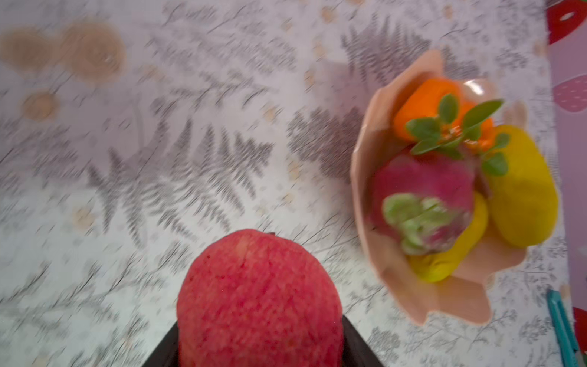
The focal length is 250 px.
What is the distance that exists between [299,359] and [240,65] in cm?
22.7

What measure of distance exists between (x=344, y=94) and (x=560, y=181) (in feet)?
1.55

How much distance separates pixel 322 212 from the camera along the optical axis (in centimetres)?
26.4

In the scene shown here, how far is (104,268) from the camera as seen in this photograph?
17.1 cm

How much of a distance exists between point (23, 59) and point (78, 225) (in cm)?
11.6

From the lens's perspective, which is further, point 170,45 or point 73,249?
point 170,45

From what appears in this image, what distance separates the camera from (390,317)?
0.30m

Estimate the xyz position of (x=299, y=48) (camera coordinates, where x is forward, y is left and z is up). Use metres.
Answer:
(0.263, -0.005, 0.132)

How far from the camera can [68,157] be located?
6.47 inches

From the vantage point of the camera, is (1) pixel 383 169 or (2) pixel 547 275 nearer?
(1) pixel 383 169

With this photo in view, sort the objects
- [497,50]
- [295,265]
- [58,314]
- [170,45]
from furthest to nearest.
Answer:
[497,50], [170,45], [58,314], [295,265]

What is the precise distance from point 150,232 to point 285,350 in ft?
0.54

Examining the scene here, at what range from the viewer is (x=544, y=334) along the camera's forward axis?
0.45m

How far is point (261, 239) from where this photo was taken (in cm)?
8.3

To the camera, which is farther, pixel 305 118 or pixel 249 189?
pixel 305 118

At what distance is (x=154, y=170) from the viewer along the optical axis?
0.626 feet

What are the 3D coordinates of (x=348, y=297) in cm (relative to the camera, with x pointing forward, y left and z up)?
(27.3, -5.6, -11.3)

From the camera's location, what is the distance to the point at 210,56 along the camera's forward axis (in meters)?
0.22

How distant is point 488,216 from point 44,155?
425 millimetres

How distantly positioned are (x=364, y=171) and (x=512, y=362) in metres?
0.39

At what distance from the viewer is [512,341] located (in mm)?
407

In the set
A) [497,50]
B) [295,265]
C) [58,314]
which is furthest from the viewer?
[497,50]

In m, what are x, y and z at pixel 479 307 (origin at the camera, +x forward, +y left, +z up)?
(0.273, -0.184, -0.116)
